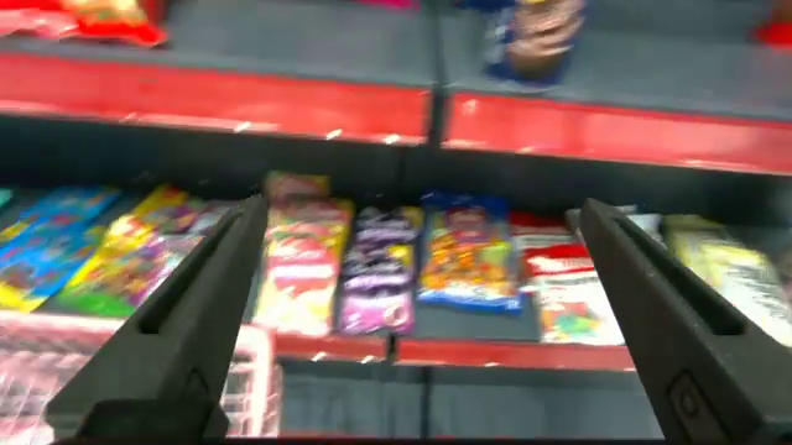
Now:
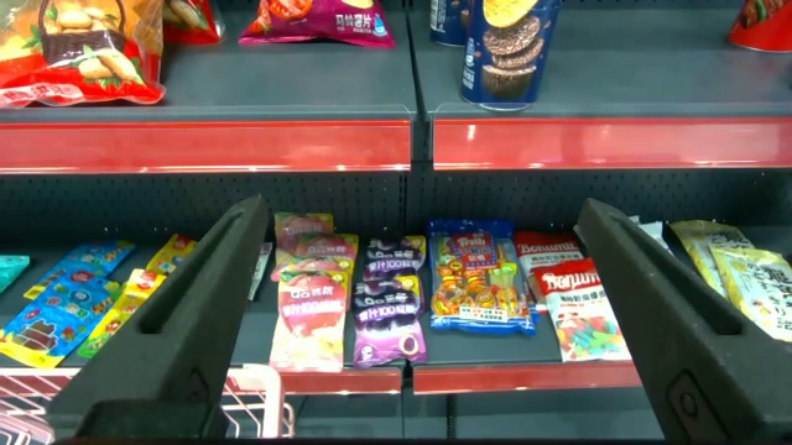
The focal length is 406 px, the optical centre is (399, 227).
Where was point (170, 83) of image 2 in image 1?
[172, 23]
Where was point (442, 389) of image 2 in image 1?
[424, 361]
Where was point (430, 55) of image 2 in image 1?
[451, 20]
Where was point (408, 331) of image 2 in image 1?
[396, 302]
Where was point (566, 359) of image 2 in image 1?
[546, 340]
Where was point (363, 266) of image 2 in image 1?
[355, 233]
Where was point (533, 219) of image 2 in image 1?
[529, 200]
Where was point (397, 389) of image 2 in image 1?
[380, 358]
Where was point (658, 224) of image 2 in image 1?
[651, 216]
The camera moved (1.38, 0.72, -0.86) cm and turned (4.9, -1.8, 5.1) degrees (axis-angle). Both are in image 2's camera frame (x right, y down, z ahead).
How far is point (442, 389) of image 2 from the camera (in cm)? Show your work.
In image 1: (424, 361)
Lens distortion: small
Without the rotation = (424, 361) rotated by (-4.9, 1.8, -5.1) degrees = (452, 398)
Parallax in x = 452 - 442 = 10 px
Pixels from centre = 452 - 399 = 53 px
Depth = (focal length * move right - pixels from centre * move ahead) / parallax = (406 * 1.38 - 53 * (-0.86)) / 10 = (560.28 - (-45.58)) / 10 = 605.86 / 10 = 60.6 cm
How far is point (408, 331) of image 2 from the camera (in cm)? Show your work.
In image 1: (396, 302)
Lens distortion: small
Without the rotation = (396, 302) rotated by (-4.9, 1.8, -5.1) degrees = (417, 338)
Parallax in x = 417 - 408 = 9 px, too small to triangulate
Depth by eye ≈ 62.0 cm
